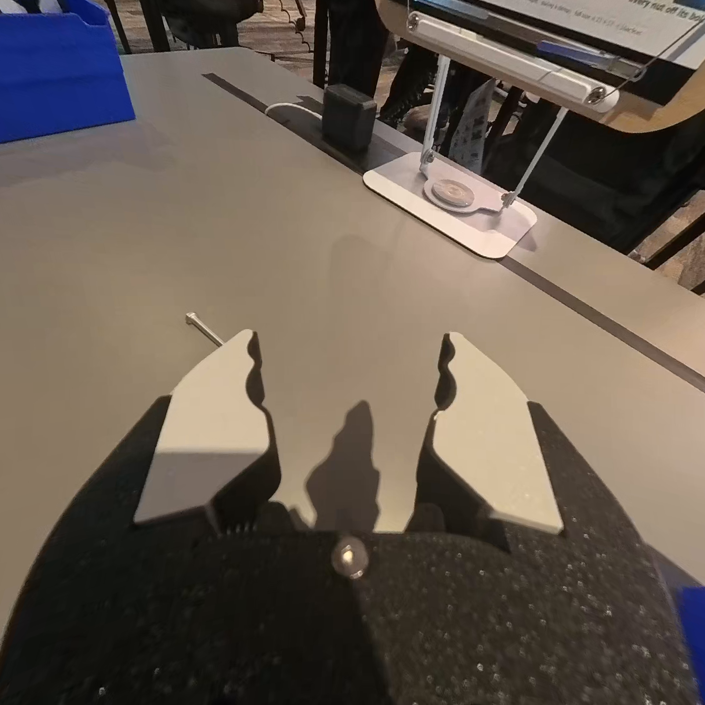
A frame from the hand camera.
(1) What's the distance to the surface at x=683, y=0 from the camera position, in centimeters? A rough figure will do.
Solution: 21
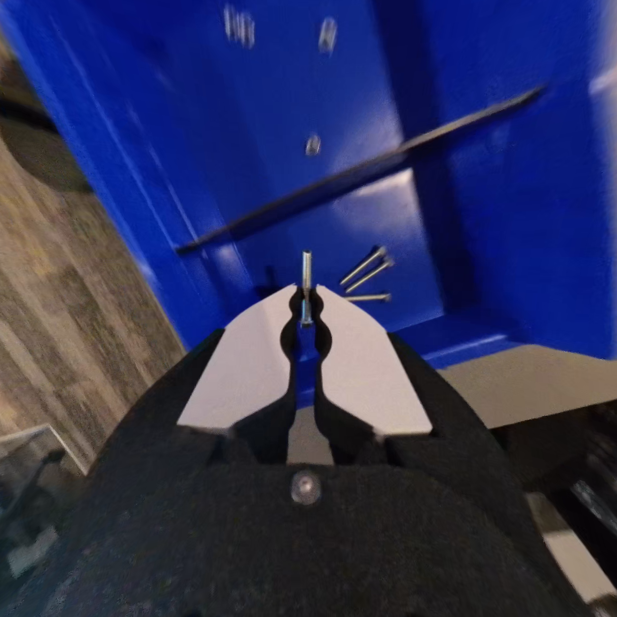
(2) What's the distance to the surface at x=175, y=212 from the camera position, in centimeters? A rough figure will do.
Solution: 16
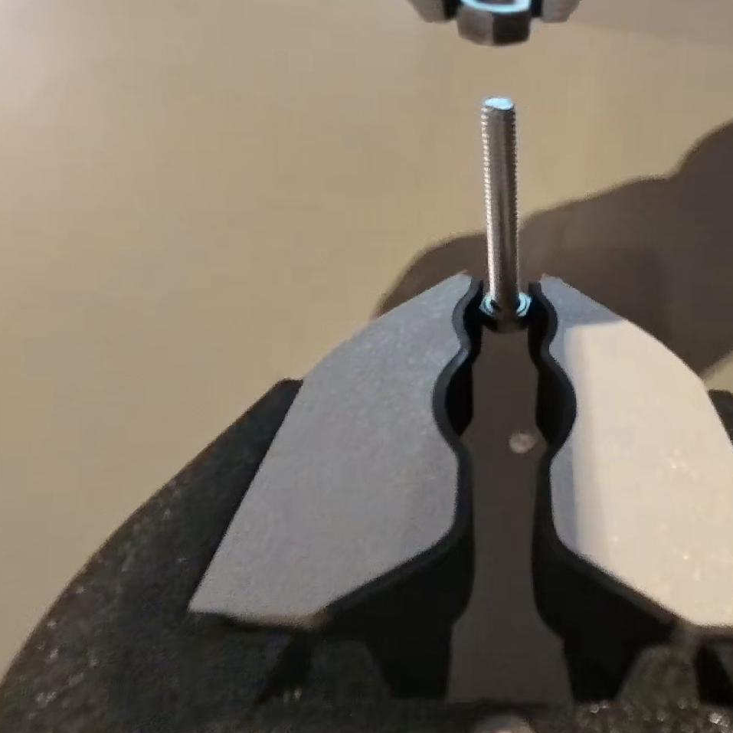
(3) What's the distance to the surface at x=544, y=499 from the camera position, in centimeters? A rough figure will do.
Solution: 8
